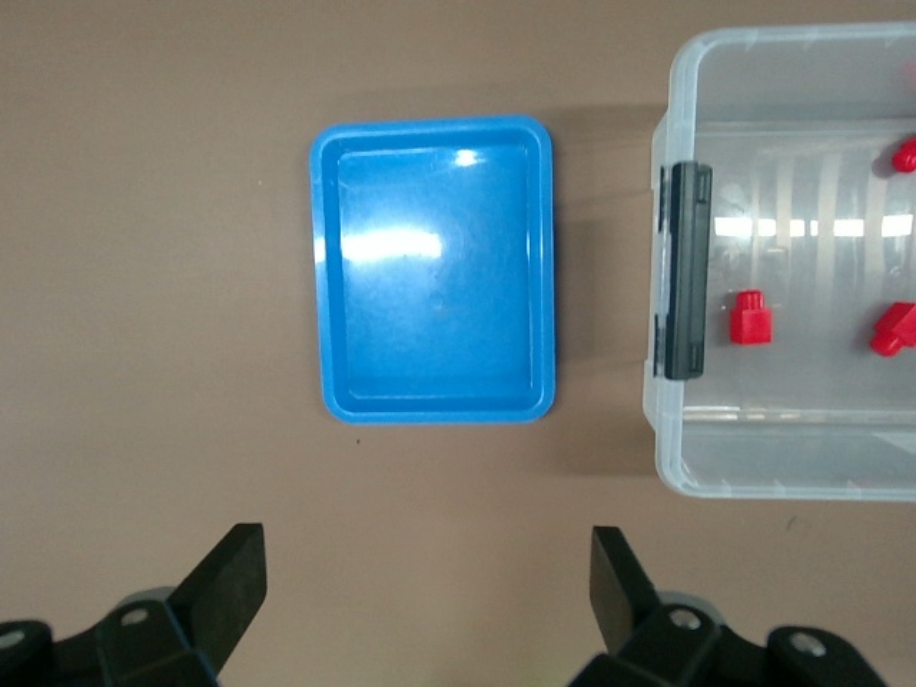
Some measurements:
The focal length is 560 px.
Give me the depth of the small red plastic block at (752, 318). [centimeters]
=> around 58.1 cm
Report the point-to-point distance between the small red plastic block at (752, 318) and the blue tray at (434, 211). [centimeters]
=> around 36.2 cm
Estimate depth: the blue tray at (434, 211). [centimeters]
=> around 62.9 cm
